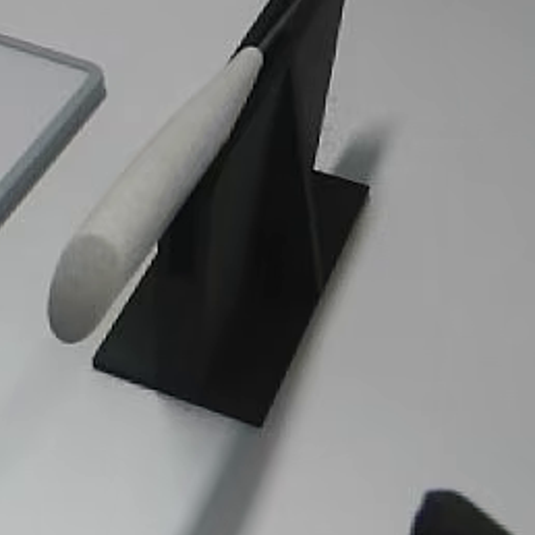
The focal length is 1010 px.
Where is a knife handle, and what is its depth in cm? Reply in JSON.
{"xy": [148, 218], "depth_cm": 29.2}
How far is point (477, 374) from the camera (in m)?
0.448
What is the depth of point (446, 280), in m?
0.482
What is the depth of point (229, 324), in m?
0.439
